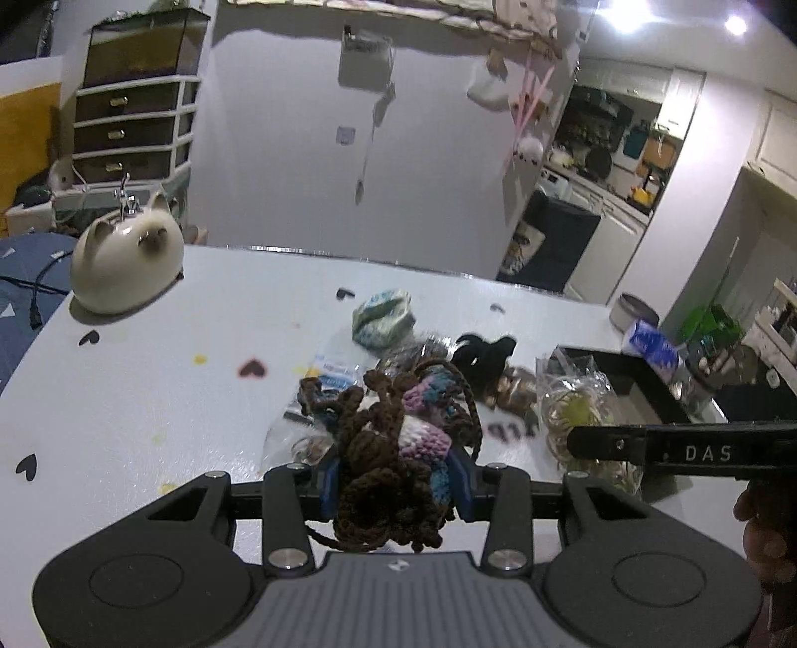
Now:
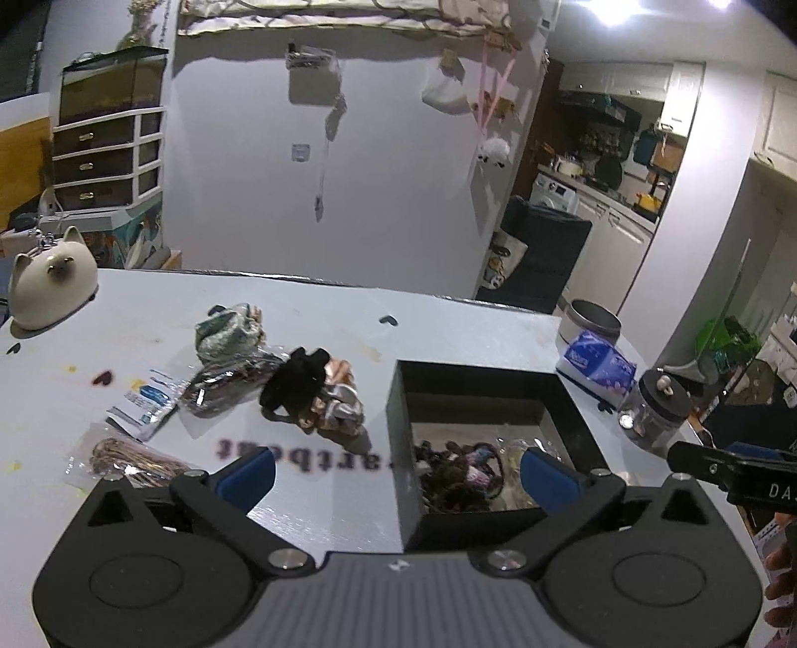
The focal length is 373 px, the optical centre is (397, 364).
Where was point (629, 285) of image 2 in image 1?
[622, 272]
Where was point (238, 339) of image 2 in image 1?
[408, 325]
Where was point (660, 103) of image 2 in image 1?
[657, 105]
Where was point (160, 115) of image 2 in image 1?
[196, 85]
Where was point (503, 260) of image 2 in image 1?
[522, 248]
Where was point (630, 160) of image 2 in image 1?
[619, 153]
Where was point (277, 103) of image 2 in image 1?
[325, 84]
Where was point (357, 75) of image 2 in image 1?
[408, 64]
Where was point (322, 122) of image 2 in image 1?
[370, 107]
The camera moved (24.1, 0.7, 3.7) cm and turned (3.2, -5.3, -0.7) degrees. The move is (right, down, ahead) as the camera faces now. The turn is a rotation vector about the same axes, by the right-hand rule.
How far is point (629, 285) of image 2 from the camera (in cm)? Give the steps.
Same point in image 1: (622, 272)
Lens distortion: too large to triangulate
Depth ≈ 179.1 cm
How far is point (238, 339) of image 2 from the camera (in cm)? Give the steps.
Same point in image 1: (408, 325)
Lens distortion: too large to triangulate
Depth ≈ 40.6 cm
